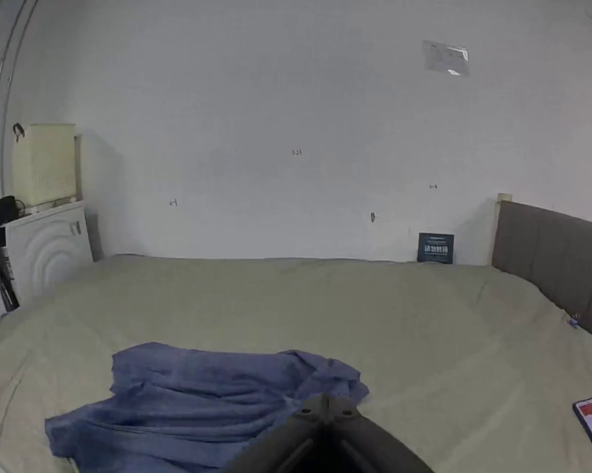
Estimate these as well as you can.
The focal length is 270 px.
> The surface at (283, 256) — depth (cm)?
124.9 centimeters
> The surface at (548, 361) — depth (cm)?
33.5 centimeters
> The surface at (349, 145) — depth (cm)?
111.1 centimeters
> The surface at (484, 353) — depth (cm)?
41.6 centimeters
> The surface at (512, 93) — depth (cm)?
90.0 centimeters
